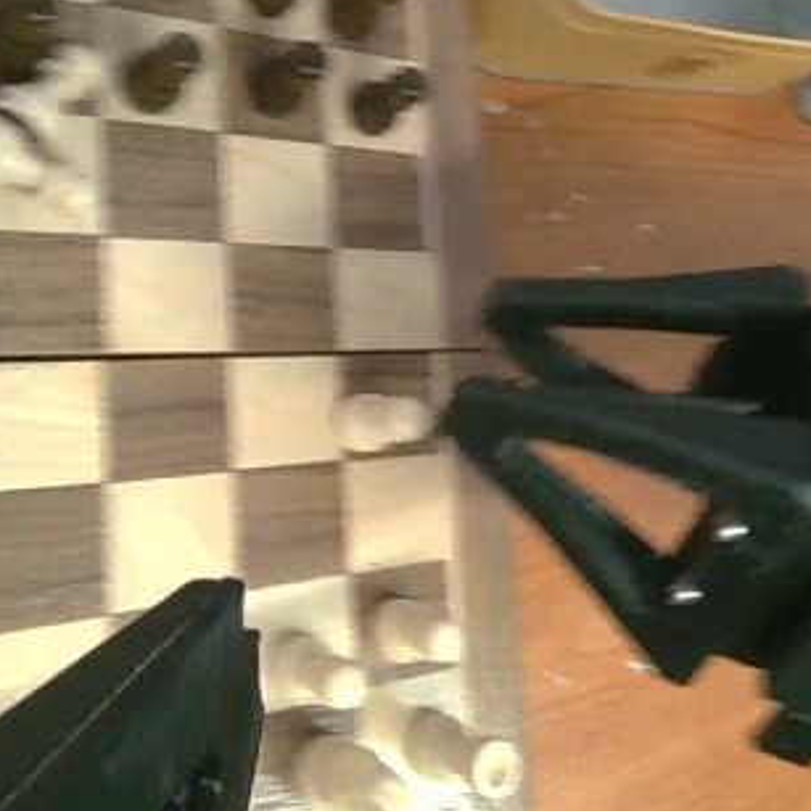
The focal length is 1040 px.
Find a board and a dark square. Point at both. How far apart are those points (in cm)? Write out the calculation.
Board: pixel (11, 418), depth ≈ 22.7 cm
Dark square: pixel (27, 542), depth ≈ 22.5 cm
Difference in the image plane ≈ 2.7 cm
Depth difference = 22.7 - 22.5 = 0.2 cm
Straight-line distance = sqrt(difference in the image plane^2 + depth difference^2) = sqrt(2.7^2 + 0.2^2) = 2.7 cm
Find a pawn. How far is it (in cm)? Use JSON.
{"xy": [381, 101], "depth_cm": 28.7}
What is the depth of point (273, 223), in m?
0.28
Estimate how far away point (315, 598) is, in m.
0.27
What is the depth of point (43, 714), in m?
0.07
